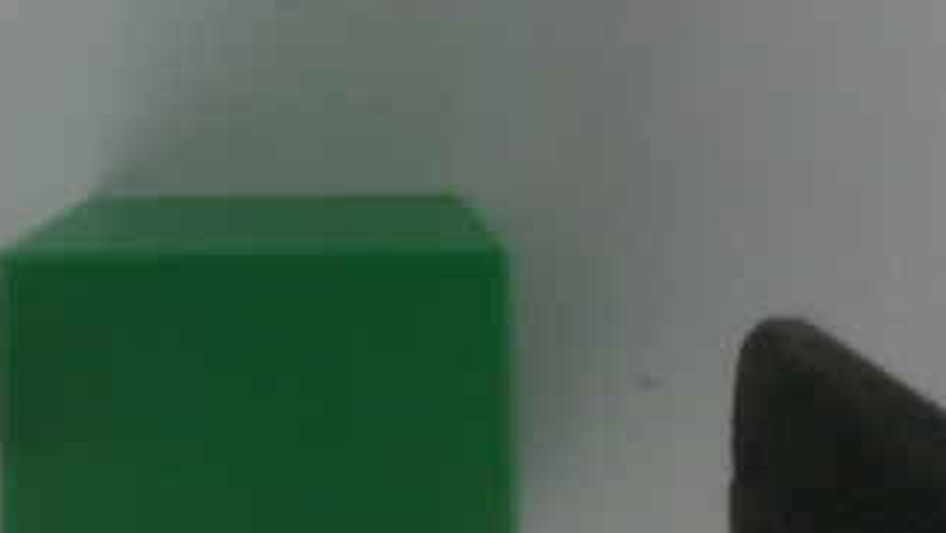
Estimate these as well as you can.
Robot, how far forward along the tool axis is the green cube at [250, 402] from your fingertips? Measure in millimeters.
17 millimeters
